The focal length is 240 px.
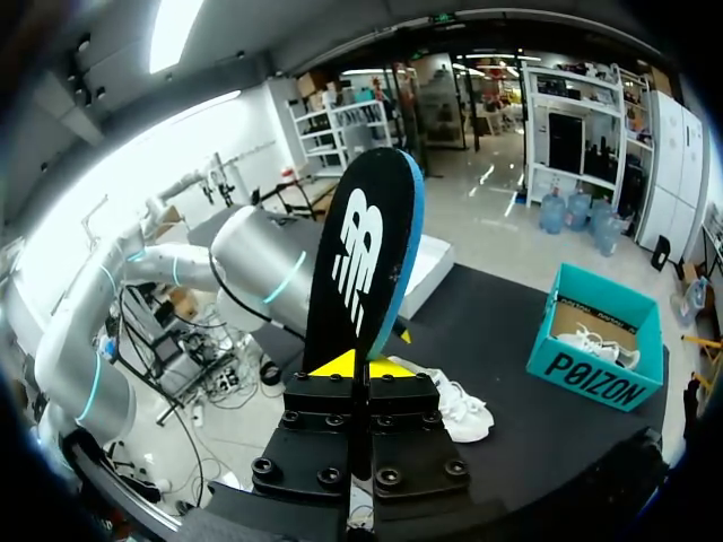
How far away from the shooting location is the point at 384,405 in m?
0.074

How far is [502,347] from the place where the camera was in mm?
545

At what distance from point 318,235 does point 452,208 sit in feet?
6.788

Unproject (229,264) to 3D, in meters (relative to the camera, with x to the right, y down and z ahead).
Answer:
(-0.180, -0.002, 0.288)

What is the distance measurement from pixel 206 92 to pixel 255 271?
4973 mm

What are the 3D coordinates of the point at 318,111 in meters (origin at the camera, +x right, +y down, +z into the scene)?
(-0.875, -2.976, 3.847)

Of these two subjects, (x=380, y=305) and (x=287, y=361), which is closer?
(x=380, y=305)

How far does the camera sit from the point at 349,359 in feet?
0.341

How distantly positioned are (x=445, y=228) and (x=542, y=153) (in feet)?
5.280

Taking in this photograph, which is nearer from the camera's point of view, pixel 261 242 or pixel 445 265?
pixel 261 242

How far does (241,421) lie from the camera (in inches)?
47.25

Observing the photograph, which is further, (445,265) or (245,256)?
(445,265)

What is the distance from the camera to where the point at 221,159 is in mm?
3767

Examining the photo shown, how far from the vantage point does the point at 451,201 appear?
2911mm

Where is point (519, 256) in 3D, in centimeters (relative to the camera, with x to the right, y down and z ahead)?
(140.9, -8.4, 184.2)

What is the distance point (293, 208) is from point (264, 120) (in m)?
3.149

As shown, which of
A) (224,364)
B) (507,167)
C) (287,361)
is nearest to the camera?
(287,361)

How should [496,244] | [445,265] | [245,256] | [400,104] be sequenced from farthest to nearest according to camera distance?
[400,104], [496,244], [445,265], [245,256]

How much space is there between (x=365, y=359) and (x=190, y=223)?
15.720ft

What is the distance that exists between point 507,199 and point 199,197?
197.96 inches

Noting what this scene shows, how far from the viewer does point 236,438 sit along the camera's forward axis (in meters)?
1.094

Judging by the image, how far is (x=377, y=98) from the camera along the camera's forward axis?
113.13 inches

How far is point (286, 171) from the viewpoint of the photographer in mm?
4733
